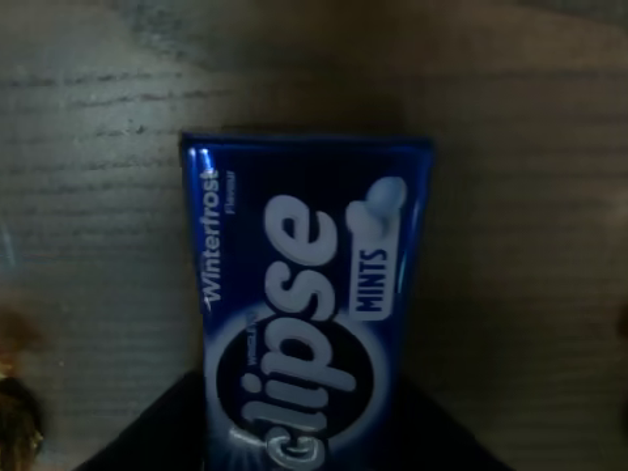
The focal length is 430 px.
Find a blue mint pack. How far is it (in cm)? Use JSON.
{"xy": [305, 204], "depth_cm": 6.1}
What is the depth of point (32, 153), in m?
0.08
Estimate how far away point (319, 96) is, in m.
0.08
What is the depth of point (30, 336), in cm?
9.4
